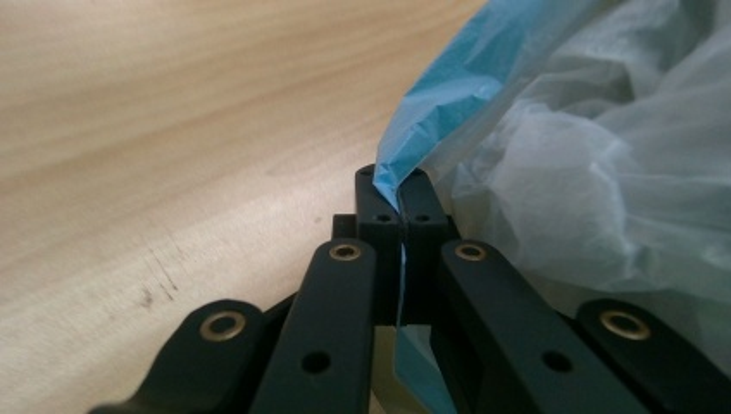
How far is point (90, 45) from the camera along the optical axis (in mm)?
194

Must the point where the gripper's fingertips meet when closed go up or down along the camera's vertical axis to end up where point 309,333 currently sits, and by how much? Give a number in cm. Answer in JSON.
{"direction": "down", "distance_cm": 2.4}

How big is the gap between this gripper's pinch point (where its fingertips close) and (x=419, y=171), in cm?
2.0

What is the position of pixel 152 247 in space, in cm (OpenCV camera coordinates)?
(-9.8, 1.9, 17.1)

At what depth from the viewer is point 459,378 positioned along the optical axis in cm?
7.2

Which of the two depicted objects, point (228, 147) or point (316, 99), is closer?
point (228, 147)

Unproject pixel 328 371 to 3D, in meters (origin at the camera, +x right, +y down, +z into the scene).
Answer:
(-0.005, 0.022, 0.050)

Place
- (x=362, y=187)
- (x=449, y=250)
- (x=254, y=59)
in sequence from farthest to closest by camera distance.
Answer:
(x=254, y=59) → (x=362, y=187) → (x=449, y=250)

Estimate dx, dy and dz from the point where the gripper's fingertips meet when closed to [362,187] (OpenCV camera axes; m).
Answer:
(-0.005, -0.001, -0.002)

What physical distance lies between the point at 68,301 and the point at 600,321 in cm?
18.5

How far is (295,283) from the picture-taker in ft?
0.635

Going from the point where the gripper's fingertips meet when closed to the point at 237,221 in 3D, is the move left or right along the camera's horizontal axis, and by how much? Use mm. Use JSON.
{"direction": "left", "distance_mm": 71}

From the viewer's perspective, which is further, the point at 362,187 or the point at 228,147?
the point at 228,147

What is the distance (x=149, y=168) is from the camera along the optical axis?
18.4cm

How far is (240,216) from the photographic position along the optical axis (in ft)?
0.637

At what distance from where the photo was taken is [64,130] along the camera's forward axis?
17.4cm

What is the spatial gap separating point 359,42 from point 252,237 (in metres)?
0.174

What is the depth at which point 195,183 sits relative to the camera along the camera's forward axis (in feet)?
0.625

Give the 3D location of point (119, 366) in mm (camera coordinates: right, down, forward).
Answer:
(-100, 65, 151)

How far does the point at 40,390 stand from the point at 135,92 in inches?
5.53

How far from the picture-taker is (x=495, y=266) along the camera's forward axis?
0.242ft

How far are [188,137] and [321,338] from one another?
176 millimetres

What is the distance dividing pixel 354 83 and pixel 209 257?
154 millimetres

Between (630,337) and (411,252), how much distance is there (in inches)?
1.73

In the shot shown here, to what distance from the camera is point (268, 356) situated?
0.205 ft

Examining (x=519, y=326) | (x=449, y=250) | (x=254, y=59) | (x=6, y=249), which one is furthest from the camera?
(x=254, y=59)

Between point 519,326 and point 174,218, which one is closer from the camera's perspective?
point 519,326
